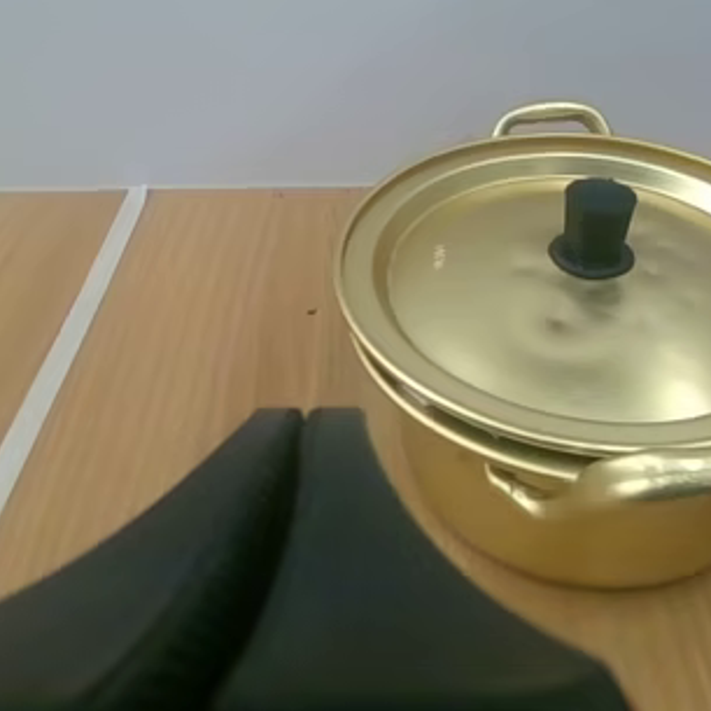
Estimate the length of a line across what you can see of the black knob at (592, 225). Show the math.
Physical size ~ 3.2 cm
Endpoints: (589, 279), (596, 179)
Apparent size = sqrt((596 - 589)**2 + (279 - 179)**2) = 100 px
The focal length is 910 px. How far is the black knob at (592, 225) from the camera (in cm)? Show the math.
Depth = focal length * physical size / apparent size = 910 * 3.2 / 100 = 29.1 cm
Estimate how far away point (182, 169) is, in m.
0.506
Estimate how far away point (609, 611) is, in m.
0.276
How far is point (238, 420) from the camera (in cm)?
35.0
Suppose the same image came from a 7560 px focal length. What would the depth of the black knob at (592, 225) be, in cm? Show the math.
Depth = focal length * physical size / apparent size = 7560 * 3.2 / 100 = 241.9 cm
